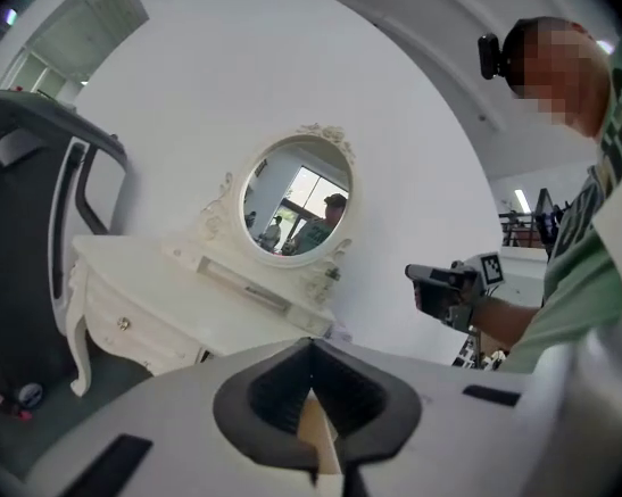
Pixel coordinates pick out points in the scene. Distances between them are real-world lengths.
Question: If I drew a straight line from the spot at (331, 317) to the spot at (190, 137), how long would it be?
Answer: roughly 104.8 centimetres

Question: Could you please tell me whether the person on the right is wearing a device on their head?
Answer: Yes, a dark one

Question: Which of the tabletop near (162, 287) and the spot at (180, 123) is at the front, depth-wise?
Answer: the tabletop near (162, 287)

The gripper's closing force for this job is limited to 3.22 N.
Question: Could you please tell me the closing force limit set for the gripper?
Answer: 3.22 N

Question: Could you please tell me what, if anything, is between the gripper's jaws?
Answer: A light tan, flat strip-like object

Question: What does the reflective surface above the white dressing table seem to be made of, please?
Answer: It seems to be made of mirrored glass.

